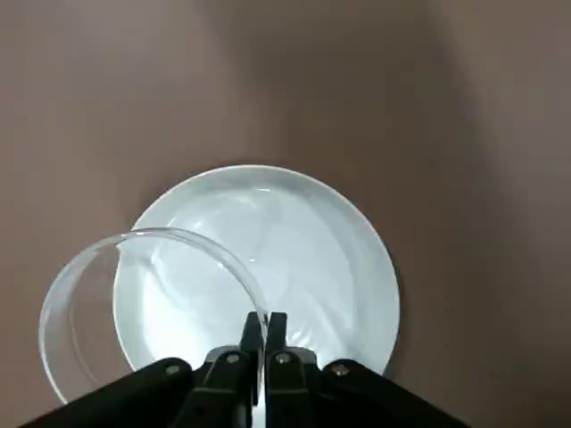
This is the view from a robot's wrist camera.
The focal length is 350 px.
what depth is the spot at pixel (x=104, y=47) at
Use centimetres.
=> 22.7 centimetres.
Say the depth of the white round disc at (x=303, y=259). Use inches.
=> 9.1 inches.
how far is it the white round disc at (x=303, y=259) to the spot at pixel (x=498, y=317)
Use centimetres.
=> 13.8 centimetres.
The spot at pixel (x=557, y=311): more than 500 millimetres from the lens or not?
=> No.
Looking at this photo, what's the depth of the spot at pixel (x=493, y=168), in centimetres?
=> 22.3 centimetres.
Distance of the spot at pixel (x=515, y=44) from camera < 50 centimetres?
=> Yes.
